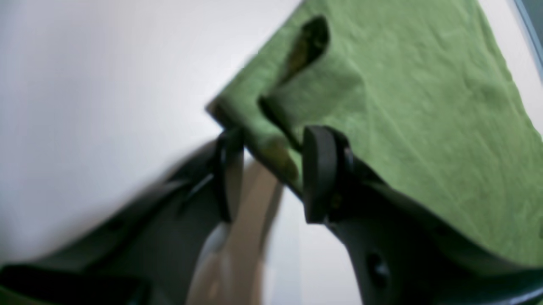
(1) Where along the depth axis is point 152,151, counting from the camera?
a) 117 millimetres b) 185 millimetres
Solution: a
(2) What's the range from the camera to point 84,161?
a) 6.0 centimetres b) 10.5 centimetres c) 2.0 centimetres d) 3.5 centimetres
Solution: b
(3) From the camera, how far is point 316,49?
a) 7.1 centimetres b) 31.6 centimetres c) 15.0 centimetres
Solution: c
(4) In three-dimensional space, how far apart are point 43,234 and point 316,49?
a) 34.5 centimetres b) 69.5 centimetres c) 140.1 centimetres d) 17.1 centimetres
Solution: d
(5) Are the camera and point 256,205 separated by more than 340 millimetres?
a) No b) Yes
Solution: a
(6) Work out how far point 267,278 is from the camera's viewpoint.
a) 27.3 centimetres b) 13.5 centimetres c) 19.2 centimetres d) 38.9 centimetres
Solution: b
